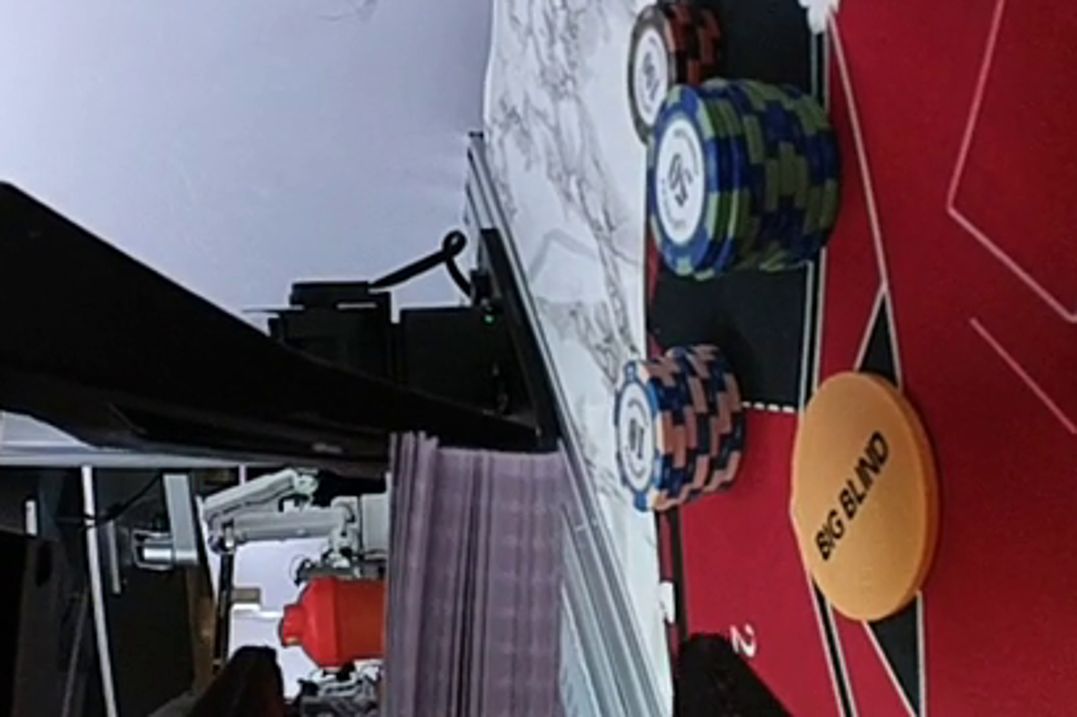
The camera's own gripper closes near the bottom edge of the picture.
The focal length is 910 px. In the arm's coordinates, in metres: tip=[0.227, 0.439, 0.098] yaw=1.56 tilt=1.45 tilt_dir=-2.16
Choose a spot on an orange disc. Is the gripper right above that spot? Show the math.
Orange disc: pixel (865, 471)
Going straight down, the gripper lands at: (482, 686)
Error right in the picture ≈ -0.048 m (measured parallel to the ground, though from here the point appears right of the landing spot)
Error up in the picture ≈ 0.012 m
Picture right, in the arm's axes = (cos(yaw), sin(yaw)) = (cos(1.56), sin(1.56)) = (0.011, 1.000)
Picture up, in the arm's axes = (-sin(yaw), cos(yaw)) = (-1.000, 0.011)
Move = error right × picture right + error up × picture up = -0.048 × (0.011, 1.000) + 0.012 × (-1.000, 0.011) = (-0.013, -0.048) m
New position = tip + move = (0.227, 0.439) + (-0.013, -0.048) = (0.214, 0.391) m
Length of the move = √((-0.013)² + (-0.048)²) = 0.050 m
Lined up (within 0.02 m)? 0.050 ≥ 0.02, so no
